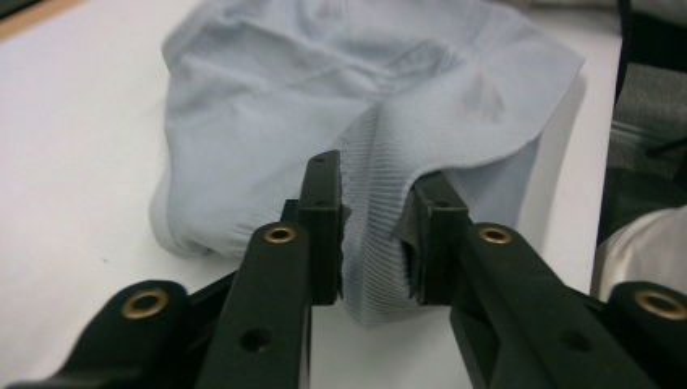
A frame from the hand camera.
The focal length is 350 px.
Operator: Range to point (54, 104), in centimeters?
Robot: around 27.0 centimeters
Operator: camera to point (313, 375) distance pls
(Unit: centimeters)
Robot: around 14.8 centimeters
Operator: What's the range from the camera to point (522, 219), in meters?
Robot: around 0.189 meters
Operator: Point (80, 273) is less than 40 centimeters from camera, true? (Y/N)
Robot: Y
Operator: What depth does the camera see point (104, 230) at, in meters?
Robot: around 0.197 meters
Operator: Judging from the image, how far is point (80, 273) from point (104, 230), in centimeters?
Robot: around 2.6 centimeters
